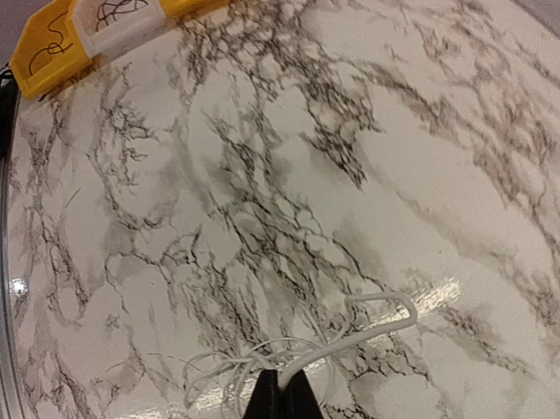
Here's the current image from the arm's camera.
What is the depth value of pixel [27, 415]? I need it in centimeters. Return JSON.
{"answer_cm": 24.3}
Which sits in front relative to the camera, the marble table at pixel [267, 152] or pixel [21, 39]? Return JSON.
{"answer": "marble table at pixel [267, 152]"}
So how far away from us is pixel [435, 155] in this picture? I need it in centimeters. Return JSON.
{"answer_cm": 26.1}
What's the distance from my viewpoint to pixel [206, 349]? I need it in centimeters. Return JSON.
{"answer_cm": 23.9}
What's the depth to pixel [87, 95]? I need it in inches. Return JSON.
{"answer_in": 15.4}
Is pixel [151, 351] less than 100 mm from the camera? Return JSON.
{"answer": false}
